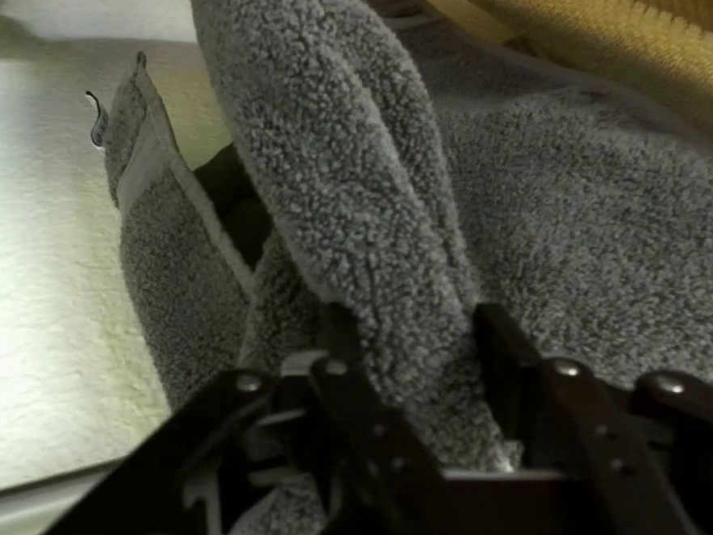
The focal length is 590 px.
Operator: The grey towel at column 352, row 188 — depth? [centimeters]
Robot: 16.1 cm
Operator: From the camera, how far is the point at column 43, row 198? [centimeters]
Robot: 38.3 cm
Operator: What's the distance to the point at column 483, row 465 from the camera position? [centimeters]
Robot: 15.9 cm
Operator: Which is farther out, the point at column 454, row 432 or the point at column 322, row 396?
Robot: the point at column 454, row 432
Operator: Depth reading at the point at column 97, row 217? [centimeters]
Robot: 37.6 cm
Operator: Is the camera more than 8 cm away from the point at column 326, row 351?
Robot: yes
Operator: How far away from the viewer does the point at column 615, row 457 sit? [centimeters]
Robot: 9.4 cm
